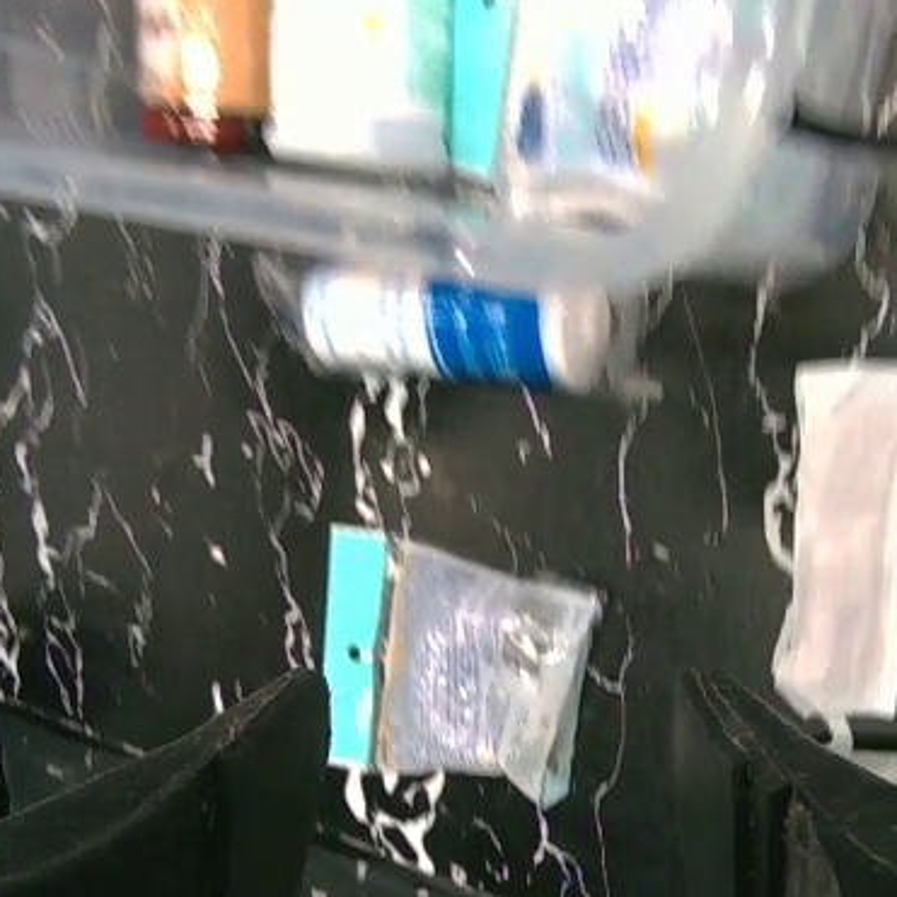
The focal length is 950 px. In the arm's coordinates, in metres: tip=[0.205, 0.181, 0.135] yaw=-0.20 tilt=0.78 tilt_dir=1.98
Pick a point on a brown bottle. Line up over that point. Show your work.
Brown bottle: at (201, 44)
Where the gripper would land: (736, 538)
Error right in the image ≈ -0.130 m
Error up in the image ≈ 0.124 m
Image right, in the arm's axes = (cos(yaw), sin(yaw)) = (cos(-0.20), sin(-0.20)) = (0.980, -0.199)
Image up, in the arm's axes = (-sin(yaw), cos(yaw)) = (0.199, 0.980)
Move = error right × image right + error up × image up = -0.130 × (0.980, -0.199) + 0.124 × (0.199, 0.980) = (-0.103, 0.147) m
Target = tip + move = (0.205, 0.181) + (-0.103, 0.147) = (0.102, 0.328) m
Distance to move = √((-0.103)² + 0.147²) = 0.179 m
Lined up before the move (within 0.02 m)? 0.179 ≥ 0.02, so no
